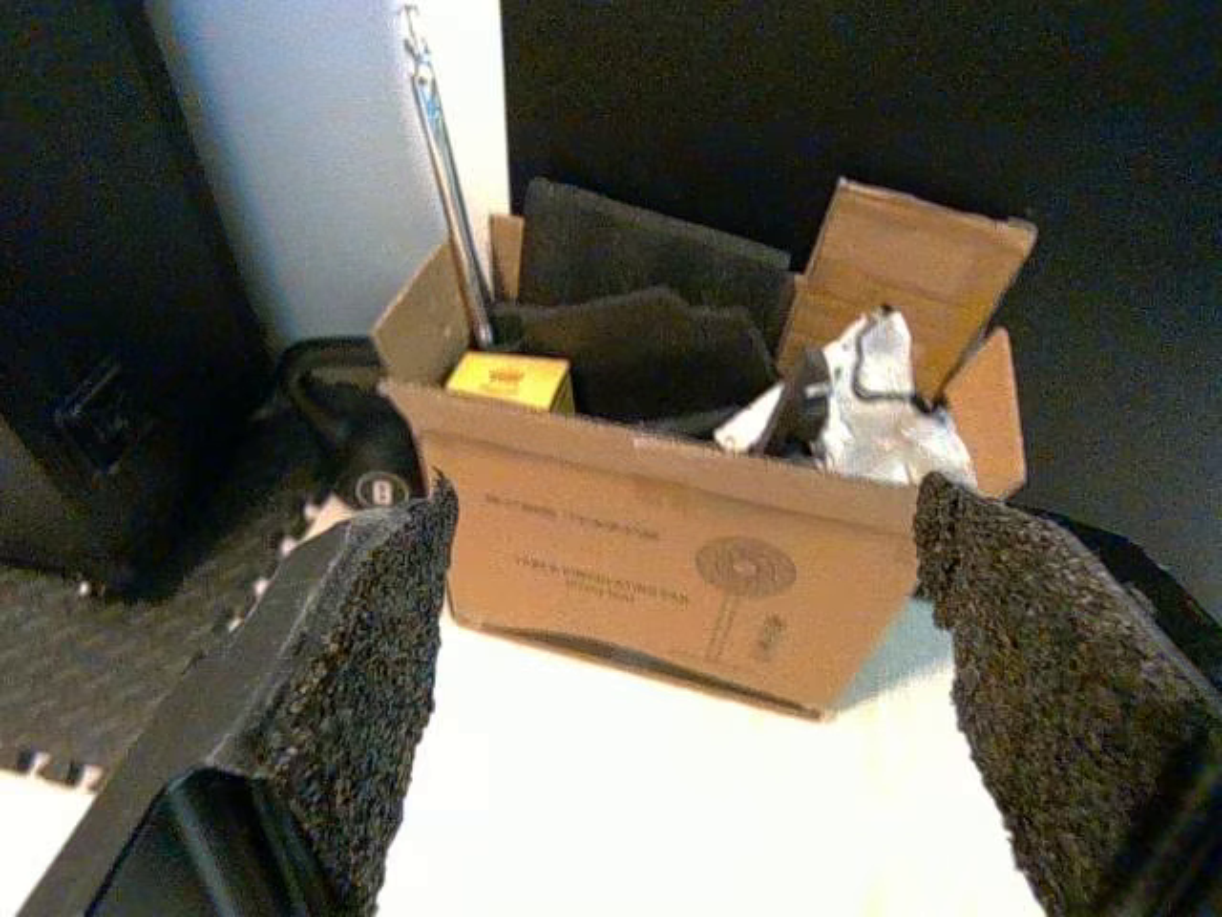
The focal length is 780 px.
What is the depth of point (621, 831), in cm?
72.5
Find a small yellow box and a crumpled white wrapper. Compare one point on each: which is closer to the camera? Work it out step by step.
Small yellow box: at (508, 379), depth ≈ 63.8 cm
Crumpled white wrapper: at (869, 404), depth ≈ 56.4 cm
Comparison: 56.4 < 63.8
Closer to the camera: crumpled white wrapper
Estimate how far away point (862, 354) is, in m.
0.60
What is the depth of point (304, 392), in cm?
84.7
